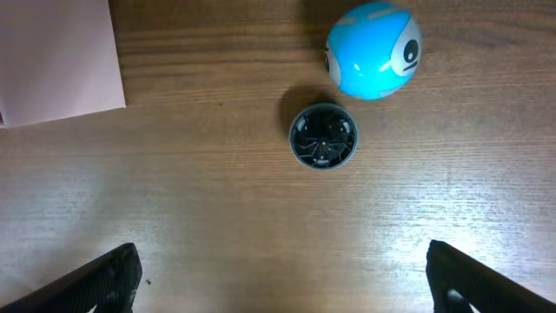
- Which sideways direction, as seen in the image, moves the gripper toward the black disc located at 323,131?
- Right.
- The blue ball located at 375,40 doesn't move. Which direction in the frame, up or down, does the black disc located at 323,131 have to travel to reach it?
- Up.
- Does shifting the gripper rightward move it toward the blue ball located at 375,40? Write 1 for yes and 0 for no.
- 1
